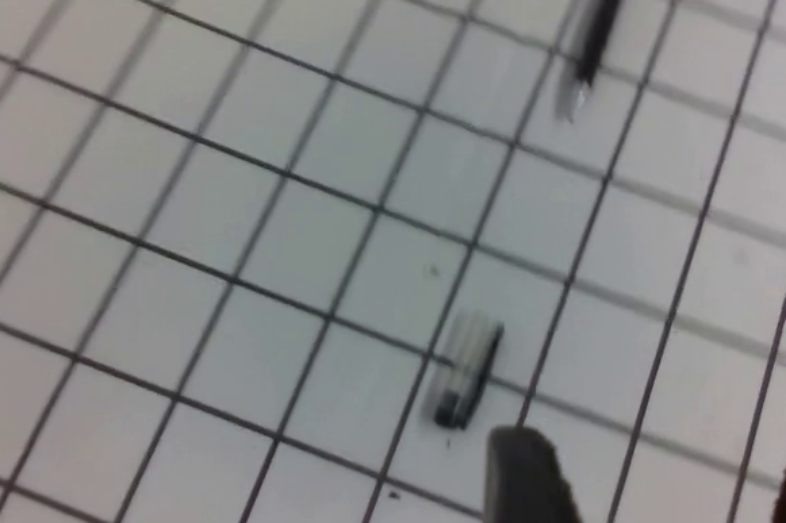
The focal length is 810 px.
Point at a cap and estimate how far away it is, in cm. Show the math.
Location: (464, 369)
Opposite edges: (444, 427), (482, 316)
Apparent size = sqrt((482 - 444)^2 + (427 - 316)^2) = 117 px
Physical size ≈ 4.8 cm
Depth = focal length * physical size / apparent size = 810 * 4.8 / 117 = 33.2 cm
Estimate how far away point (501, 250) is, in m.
0.342
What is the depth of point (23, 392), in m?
0.325
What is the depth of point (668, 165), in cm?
35.3
